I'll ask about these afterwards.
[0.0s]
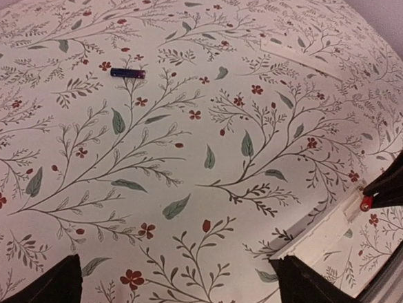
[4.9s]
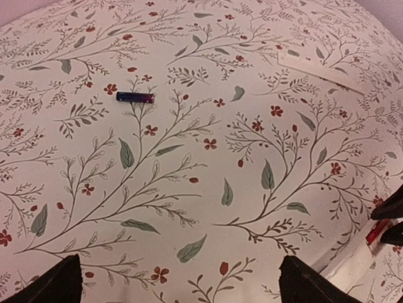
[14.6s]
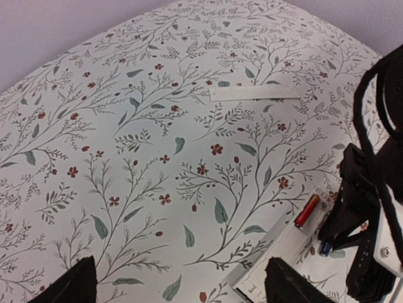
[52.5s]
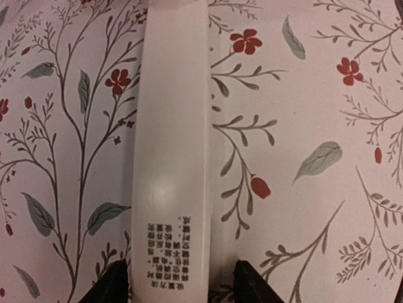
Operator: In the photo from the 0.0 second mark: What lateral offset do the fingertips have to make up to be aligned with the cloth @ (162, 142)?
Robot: Probably 2.0 cm left.
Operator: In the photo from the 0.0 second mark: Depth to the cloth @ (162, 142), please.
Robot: The depth is 24.0 cm.
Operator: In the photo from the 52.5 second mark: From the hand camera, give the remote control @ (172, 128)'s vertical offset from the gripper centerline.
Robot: Offset is 5.9 cm up.
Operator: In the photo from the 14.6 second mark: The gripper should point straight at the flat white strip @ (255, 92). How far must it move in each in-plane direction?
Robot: Go 11.8 cm right and 2.1 cm up.
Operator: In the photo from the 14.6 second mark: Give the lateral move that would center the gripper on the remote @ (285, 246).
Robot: 10.6 cm right or so.
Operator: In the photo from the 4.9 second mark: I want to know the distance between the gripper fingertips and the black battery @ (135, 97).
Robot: Distance is 19.9 cm.
